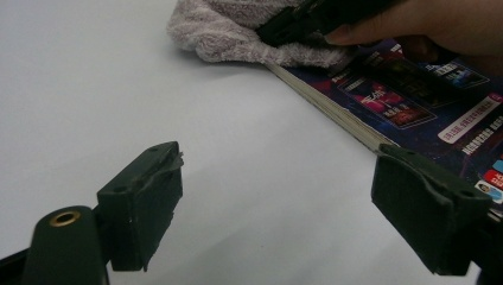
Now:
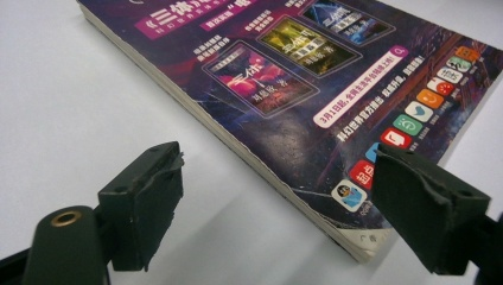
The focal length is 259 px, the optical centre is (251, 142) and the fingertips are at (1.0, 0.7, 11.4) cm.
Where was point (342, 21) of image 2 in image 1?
[441, 69]
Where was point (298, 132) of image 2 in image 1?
[429, 142]
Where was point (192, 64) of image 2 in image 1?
[329, 84]
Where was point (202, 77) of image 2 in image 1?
[340, 94]
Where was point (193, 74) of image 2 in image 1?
[333, 91]
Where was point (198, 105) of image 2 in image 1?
[347, 111]
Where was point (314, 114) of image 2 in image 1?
[438, 132]
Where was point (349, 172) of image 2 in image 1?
[483, 176]
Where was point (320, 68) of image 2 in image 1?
[433, 100]
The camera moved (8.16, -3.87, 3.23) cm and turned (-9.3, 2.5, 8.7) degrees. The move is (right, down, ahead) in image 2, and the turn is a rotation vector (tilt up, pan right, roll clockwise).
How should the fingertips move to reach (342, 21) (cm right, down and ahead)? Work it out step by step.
Same point in image 1: (441, 69)
Lens distortion: small
Corrected for the turn = (441, 69) rotated by (9.3, -2.5, -8.7) degrees = (420, -5)
Parallax in x = 420 - 342 = 78 px
Pixels from centre = 420 - 251 = 169 px
Depth = (focal length * move right - pixels from centre * move ahead) / parallax = (259 * 8.16 - 169 * 3.23) / 78 = (2113.44 - 545.87) / 78 = 1567.57 / 78 = 20.1 cm
Right of the camera = (x - centre x) * depth / focal length = (342 - 251) * 20.1 / 259 = 7.1 cm
Down from the camera = (y - centre y) * depth / focal length = (21 - 142) * 20.1 / 259 = -9.4 cm
Offset = (right, down, depth) - fingertips = (7.1, -9.4, 20.1) - (1.0, 0.7, 11.4) = (6.1, -10.1, 8.7) cm
Would closing now pinch that exact spot? no
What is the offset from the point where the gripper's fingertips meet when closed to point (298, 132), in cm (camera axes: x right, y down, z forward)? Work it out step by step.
Same point in image 1: (429, 142)
Lens distortion: small
Corrected for the turn = (429, 142) rotated by (9.3, -2.5, -8.7) degrees = (411, 74)
Parallax in x = 411 - 298 = 113 px
Pixels from centre = 411 - 251 = 160 px
Depth = (focal length * move right - pixels from centre * move ahead) / parallax = (259 * 8.16 - 160 * 3.23) / 113 = (2113.44 - 516.8) / 113 = 1596.64 / 113 = 14.1 cm
Right of the camera = (x - centre x) * depth / focal length = (298 - 251) * 14.1 / 259 = 2.6 cm
Down from the camera = (y - centre y) * depth / focal length = (132 - 142) * 14.1 / 259 = -0.5 cm
Offset = (right, down, depth) - fingertips = (2.6, -0.5, 14.1) - (1.0, 0.7, 11.4) = (1.6, -1.2, 2.7) cm
Would closing now pinch that exact spot? no
